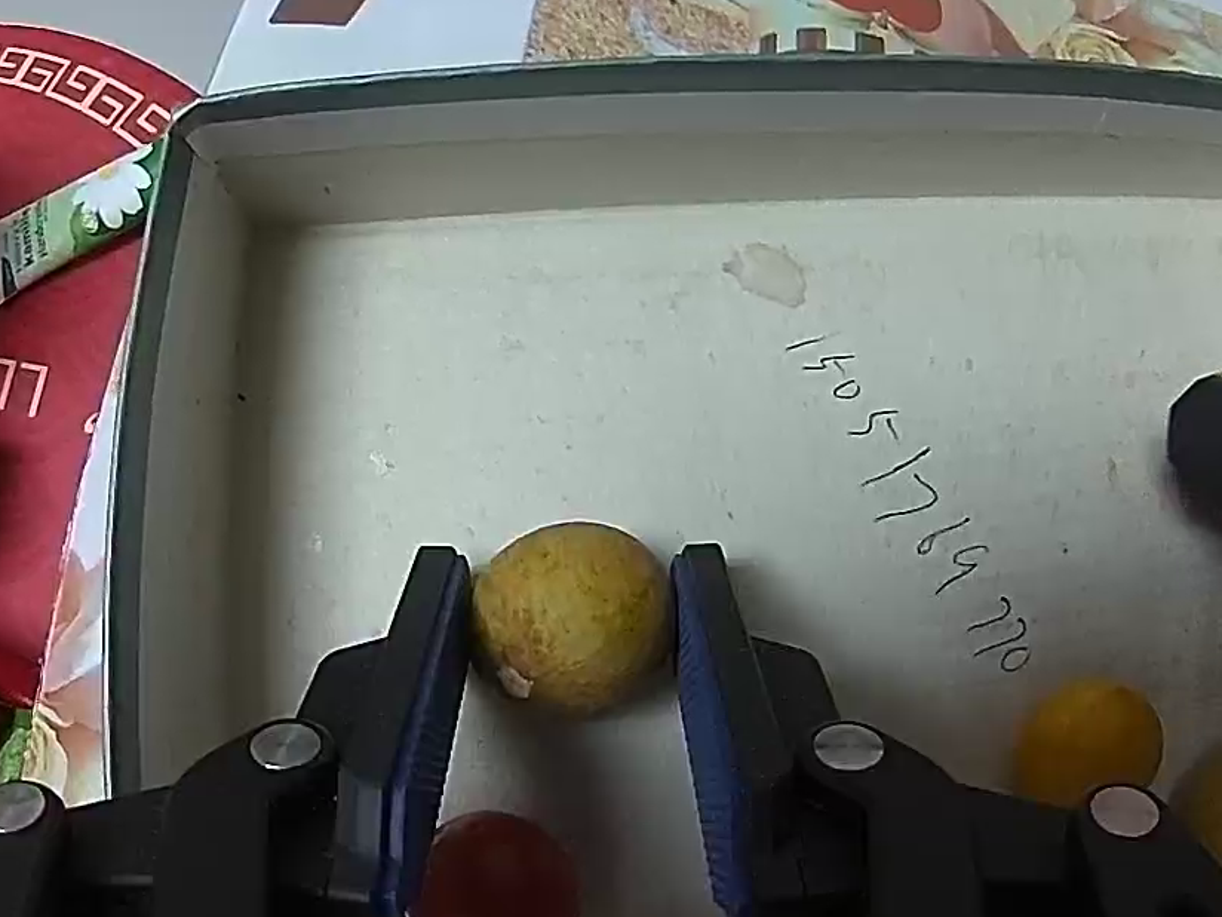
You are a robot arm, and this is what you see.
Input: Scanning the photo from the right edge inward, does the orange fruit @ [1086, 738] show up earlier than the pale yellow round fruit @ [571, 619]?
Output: yes
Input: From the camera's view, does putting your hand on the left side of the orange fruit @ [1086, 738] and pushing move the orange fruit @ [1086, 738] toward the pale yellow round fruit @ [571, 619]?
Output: no
